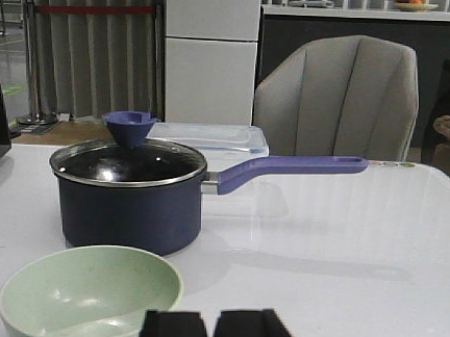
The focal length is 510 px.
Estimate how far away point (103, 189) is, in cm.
51.5
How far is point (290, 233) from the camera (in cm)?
63.9
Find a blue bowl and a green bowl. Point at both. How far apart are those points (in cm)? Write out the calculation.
Blue bowl: pixel (128, 128), depth: about 55.4 cm
Green bowl: pixel (73, 308), depth: about 46.5 cm
Gap across the image: about 18.1 cm
Depth gap = 55.4 - 46.5 = 8.9 cm
Total distance = sqrt(gap across the image^2 + depth gap^2) = sqrt(18.1^2 + 8.9^2) = 20.2 cm
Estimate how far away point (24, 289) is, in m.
0.425
